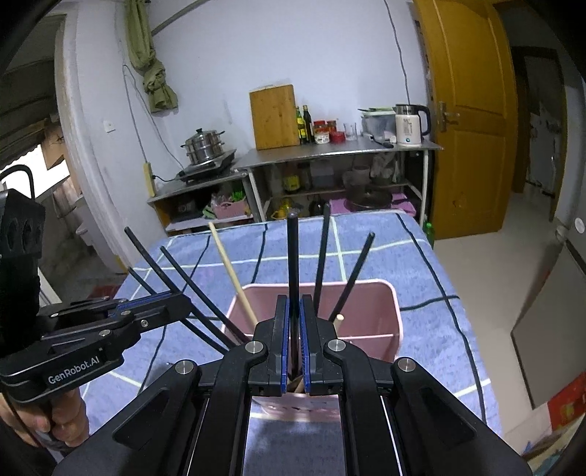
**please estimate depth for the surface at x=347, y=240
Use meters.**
0.471

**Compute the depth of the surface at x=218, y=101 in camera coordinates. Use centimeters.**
130.9

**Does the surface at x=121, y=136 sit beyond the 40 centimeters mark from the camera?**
Yes

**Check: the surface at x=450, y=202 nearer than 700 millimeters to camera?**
No

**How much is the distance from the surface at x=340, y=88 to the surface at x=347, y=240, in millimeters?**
1289

